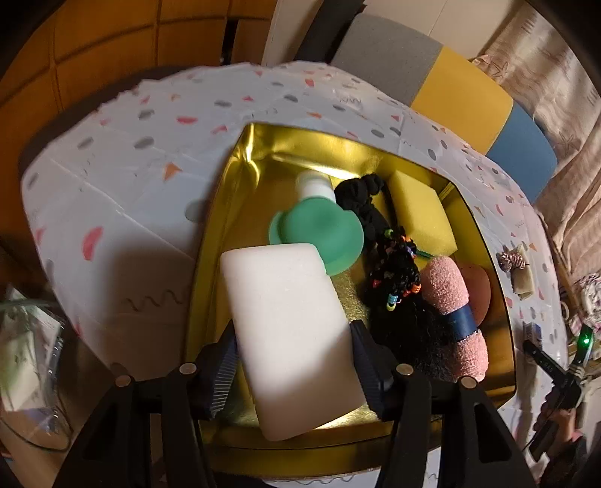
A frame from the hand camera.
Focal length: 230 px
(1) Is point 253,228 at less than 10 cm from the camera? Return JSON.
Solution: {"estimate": false}
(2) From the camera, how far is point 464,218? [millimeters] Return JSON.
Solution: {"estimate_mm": 228}
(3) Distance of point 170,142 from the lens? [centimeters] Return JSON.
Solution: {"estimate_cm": 23.4}
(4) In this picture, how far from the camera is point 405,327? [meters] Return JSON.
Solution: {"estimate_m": 0.151}
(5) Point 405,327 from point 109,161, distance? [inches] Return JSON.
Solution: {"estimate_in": 14.3}
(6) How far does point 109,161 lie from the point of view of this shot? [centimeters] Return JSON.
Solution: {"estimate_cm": 20.0}
